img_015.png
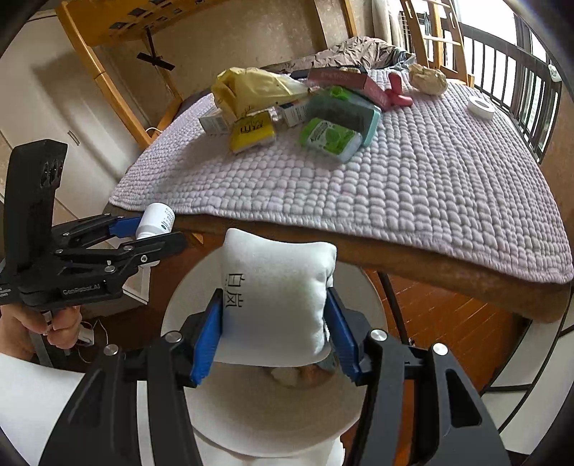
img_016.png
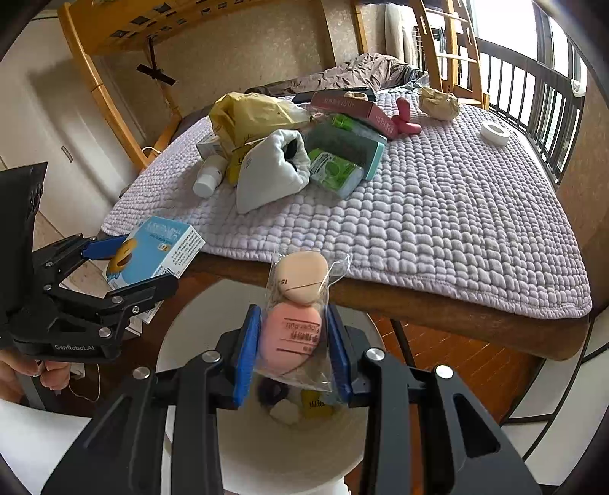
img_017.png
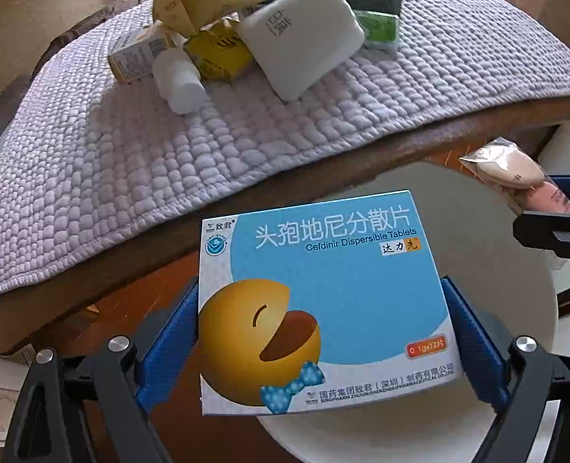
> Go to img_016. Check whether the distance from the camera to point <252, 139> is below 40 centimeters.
Yes.
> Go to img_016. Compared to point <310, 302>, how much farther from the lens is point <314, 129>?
12.7 centimeters.
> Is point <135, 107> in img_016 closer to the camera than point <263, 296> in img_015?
No.
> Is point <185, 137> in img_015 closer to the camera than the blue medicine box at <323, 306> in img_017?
No.
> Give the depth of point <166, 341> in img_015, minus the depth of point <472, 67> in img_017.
-10.8 centimeters.
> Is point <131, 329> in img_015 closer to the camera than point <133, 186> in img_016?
No.
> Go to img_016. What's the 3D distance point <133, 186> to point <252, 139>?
29.5 centimeters.
